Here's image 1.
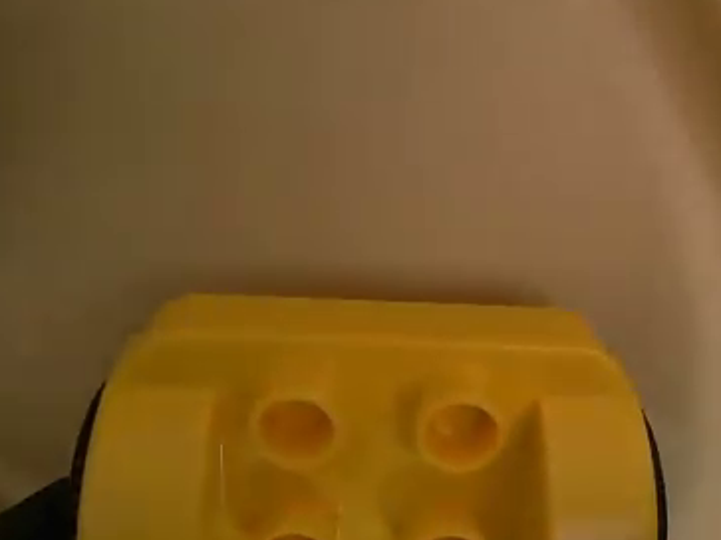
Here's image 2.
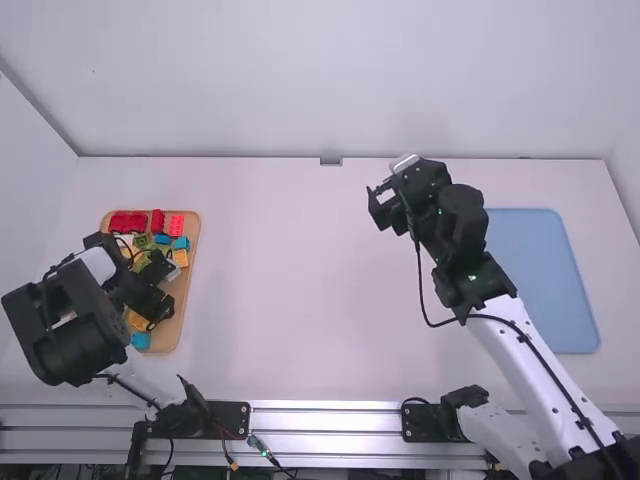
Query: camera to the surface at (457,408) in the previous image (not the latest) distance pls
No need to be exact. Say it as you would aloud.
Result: eighty-one millimetres
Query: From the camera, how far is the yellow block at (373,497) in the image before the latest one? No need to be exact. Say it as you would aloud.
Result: eighty-three millimetres
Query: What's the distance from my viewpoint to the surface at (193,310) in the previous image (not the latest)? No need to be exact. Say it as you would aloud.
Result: eighty-nine millimetres
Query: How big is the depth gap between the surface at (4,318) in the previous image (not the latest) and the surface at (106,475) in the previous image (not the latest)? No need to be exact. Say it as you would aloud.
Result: twenty-five millimetres
